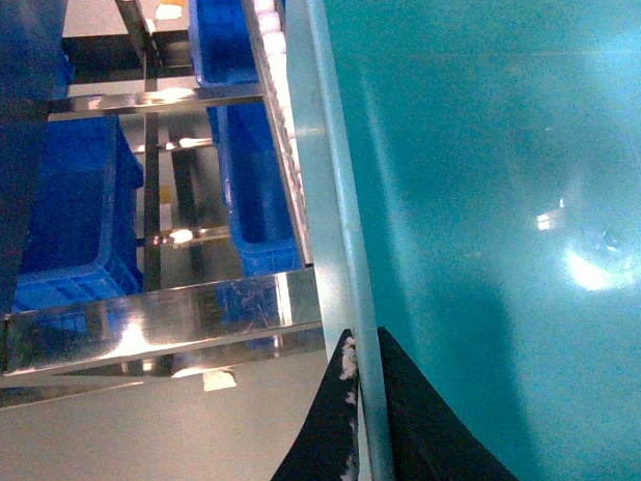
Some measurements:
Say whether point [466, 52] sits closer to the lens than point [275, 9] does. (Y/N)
Y

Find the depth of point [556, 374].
18.0 centimetres

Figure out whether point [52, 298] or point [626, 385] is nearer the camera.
point [626, 385]

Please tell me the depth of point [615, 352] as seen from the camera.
18.7 centimetres

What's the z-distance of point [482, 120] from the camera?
21.3 centimetres

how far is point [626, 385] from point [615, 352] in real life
1.4 centimetres

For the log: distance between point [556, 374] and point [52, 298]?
57.9 centimetres

